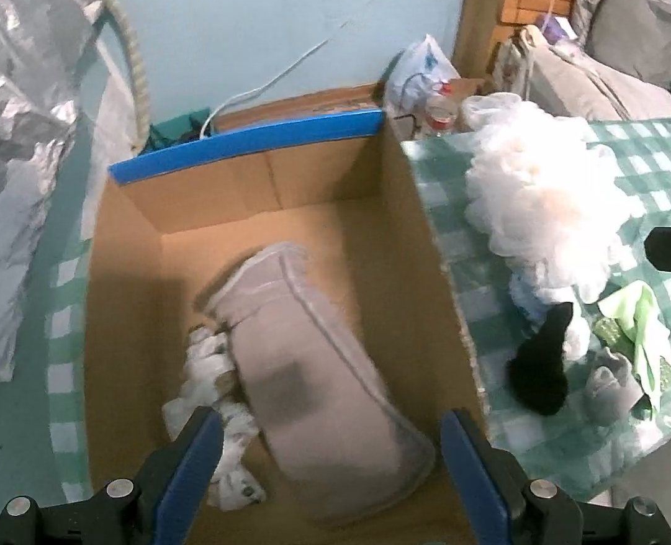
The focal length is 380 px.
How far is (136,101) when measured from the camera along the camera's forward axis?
955 mm

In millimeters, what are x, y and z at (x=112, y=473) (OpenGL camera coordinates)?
(-139, -120, -180)

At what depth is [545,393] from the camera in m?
0.26

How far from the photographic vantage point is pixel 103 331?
21.8cm

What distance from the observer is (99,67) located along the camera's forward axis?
2.786 ft

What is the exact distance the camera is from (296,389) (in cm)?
23.9

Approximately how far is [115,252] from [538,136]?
34.0cm

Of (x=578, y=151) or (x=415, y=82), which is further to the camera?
(x=415, y=82)

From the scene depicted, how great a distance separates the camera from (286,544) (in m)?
0.23

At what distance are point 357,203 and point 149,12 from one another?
1.00 m

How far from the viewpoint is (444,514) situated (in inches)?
9.11

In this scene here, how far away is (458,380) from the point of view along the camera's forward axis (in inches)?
7.96

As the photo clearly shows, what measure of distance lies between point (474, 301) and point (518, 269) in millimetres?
48

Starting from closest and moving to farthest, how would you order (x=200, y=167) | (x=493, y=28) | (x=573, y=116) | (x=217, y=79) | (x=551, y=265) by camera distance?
(x=551, y=265) → (x=200, y=167) → (x=573, y=116) → (x=493, y=28) → (x=217, y=79)

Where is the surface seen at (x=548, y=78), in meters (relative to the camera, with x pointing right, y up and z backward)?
(0.584, 0.553, -0.835)

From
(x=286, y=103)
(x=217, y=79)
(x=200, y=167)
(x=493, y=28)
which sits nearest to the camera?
(x=200, y=167)

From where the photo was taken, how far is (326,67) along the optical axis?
3.952ft

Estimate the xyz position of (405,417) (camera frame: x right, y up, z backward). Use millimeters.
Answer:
(49, -100, -247)

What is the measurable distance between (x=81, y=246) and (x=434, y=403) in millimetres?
382

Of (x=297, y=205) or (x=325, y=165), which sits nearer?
(x=325, y=165)

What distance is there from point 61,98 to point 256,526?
62.3 centimetres

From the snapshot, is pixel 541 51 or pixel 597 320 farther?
pixel 541 51

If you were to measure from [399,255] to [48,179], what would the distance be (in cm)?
47.6
